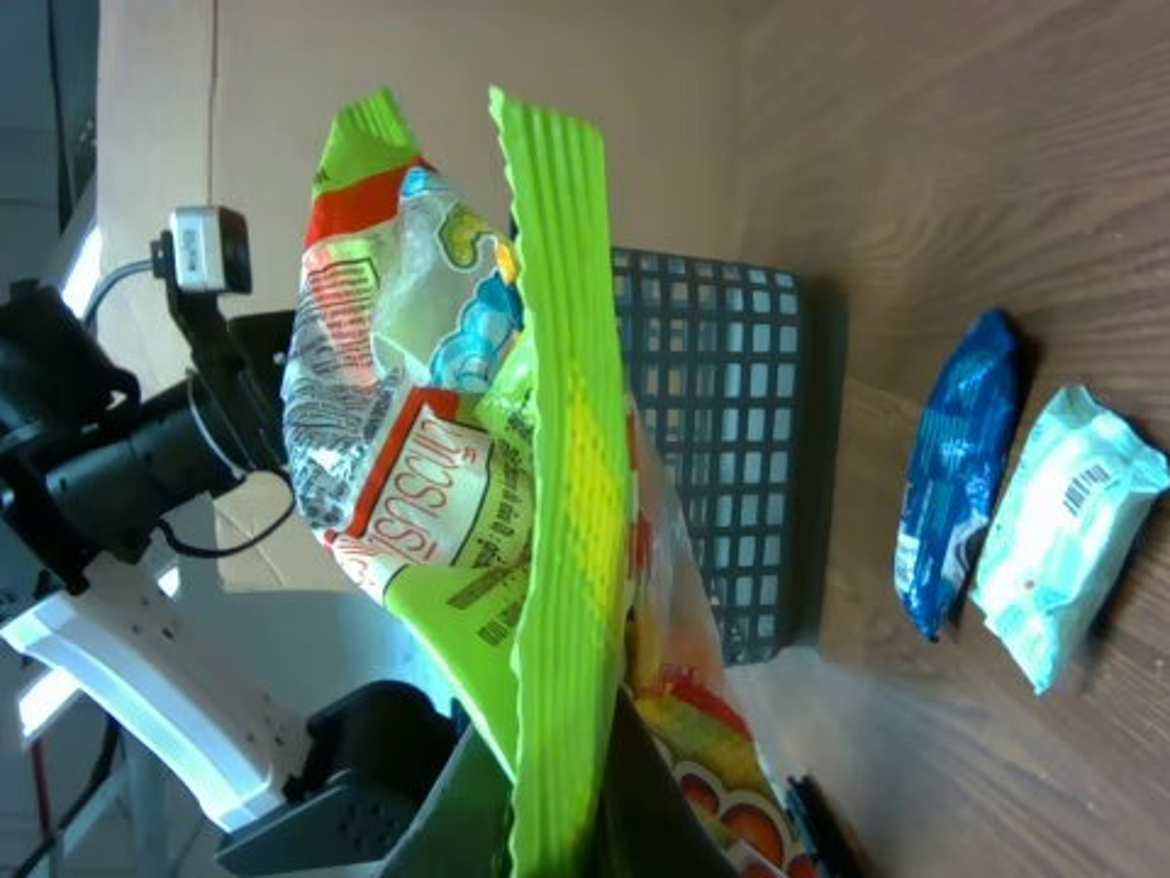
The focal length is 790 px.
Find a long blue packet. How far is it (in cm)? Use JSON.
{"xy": [968, 415], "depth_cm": 42.4}
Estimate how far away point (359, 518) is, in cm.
10.4
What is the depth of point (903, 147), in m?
0.56
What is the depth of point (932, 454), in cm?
45.0
